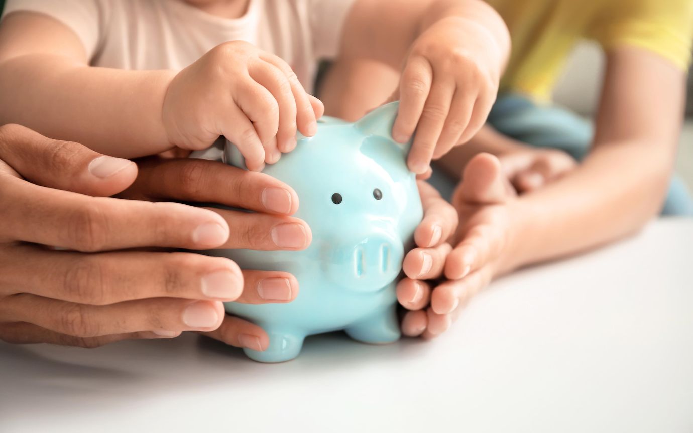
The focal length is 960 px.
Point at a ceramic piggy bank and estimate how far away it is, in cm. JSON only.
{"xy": [342, 236], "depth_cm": 46.5}
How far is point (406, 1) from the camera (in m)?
0.620
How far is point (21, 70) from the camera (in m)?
0.507
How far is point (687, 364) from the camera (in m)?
0.510
